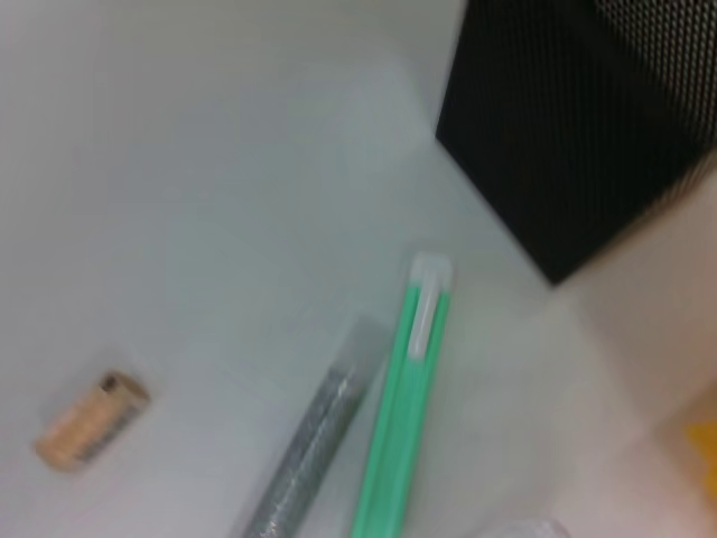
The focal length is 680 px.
Query: The surface at (390, 74) is how far from the camera? No need to be exact.
Result: 258mm
Query: The surface at (14, 66) is how far from the camera? No need to be exact.
Result: 256mm
Query: The surface at (676, 404) is how far from the camera? No need to be exact.
Result: 231mm
